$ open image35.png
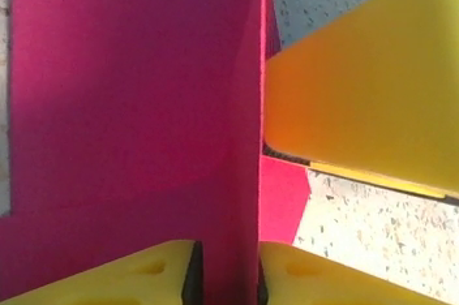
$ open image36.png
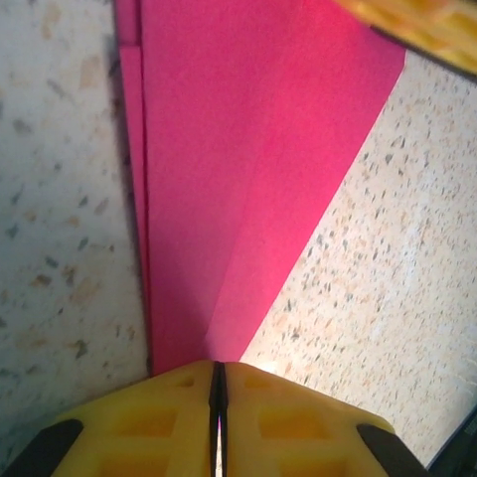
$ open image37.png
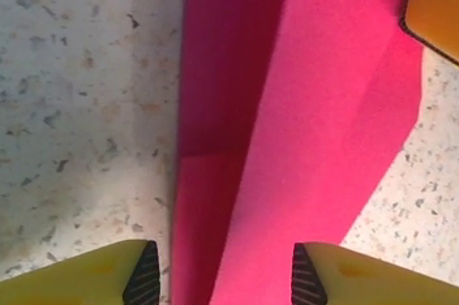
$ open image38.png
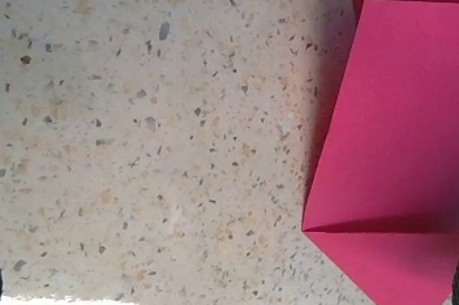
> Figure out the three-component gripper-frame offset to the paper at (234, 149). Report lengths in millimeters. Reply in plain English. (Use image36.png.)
3 mm to the right, 53 mm up and 12 mm forward to get there.
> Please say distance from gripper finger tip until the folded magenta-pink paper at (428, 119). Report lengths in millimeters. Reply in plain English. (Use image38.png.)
The folded magenta-pink paper at (428, 119) is 138 mm away.
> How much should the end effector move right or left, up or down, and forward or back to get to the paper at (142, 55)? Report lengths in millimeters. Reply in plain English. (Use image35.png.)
You'd move 21 mm to the left, 20 mm up and 49 mm forward.
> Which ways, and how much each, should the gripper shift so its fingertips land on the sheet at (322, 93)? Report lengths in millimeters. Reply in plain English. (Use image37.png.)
Move 21 mm to the right, 18 mm up and 34 mm forward.
